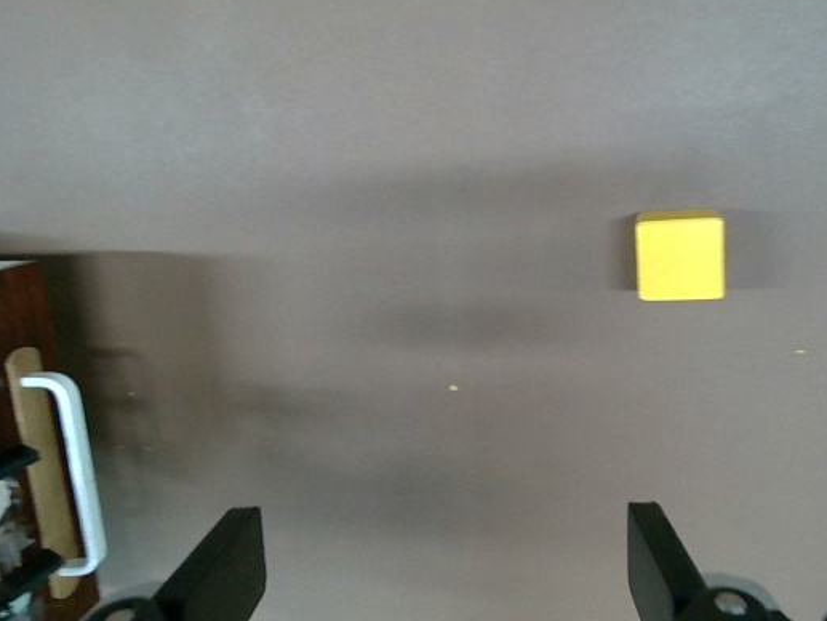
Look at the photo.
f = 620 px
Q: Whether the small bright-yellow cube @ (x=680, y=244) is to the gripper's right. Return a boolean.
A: true
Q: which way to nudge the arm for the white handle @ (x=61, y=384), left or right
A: left
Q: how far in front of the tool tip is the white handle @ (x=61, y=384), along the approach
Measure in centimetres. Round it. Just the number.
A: 29
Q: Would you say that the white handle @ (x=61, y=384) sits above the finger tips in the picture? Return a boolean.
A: true
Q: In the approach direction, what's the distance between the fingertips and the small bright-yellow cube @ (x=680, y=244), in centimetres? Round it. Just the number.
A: 21
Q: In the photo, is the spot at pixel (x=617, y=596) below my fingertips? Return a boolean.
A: true
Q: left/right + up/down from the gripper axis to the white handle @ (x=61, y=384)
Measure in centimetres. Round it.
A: 30 left / 4 down
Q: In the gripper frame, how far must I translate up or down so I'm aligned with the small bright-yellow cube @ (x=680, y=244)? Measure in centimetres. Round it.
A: 6 up
